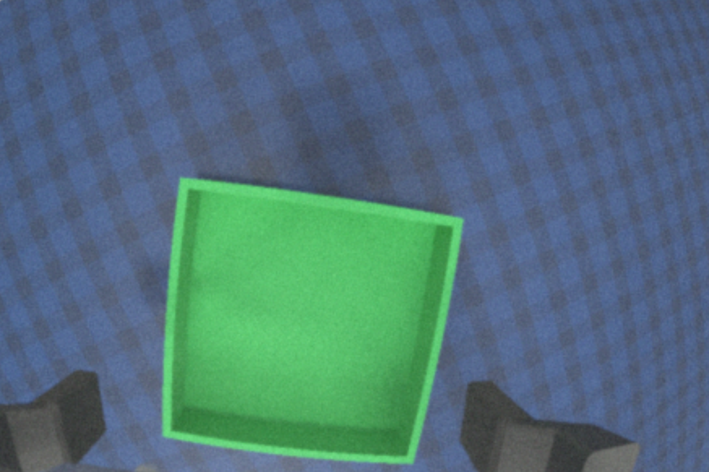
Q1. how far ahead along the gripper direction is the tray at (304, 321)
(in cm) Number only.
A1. 10.2

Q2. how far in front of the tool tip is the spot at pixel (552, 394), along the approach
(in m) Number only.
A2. 0.111

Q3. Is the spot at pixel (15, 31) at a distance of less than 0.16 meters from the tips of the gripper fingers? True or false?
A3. False.

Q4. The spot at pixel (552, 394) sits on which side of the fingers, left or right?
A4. right

